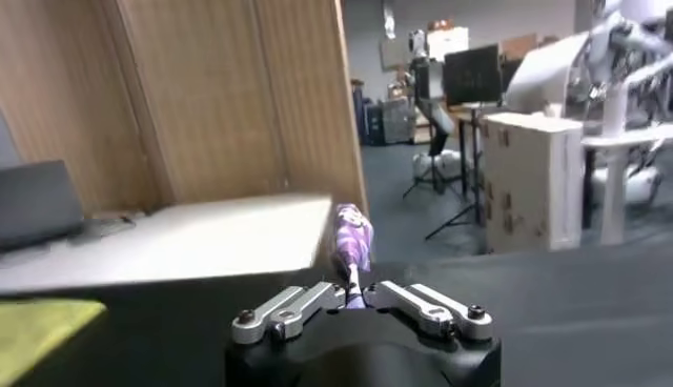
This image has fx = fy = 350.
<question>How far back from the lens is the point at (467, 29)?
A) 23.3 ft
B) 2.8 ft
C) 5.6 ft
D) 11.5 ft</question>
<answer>A)</answer>
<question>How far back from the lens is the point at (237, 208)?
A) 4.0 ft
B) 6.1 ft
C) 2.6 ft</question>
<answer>A)</answer>
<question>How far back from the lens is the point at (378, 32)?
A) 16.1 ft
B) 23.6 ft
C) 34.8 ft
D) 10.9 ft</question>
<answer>B)</answer>
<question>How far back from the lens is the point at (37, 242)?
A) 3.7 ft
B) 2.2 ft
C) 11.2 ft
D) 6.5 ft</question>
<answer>A)</answer>
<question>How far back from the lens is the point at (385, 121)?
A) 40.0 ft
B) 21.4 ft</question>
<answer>B)</answer>
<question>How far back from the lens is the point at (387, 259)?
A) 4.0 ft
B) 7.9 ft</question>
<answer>B)</answer>
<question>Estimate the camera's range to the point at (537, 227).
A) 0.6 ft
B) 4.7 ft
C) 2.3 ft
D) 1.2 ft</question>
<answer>B)</answer>
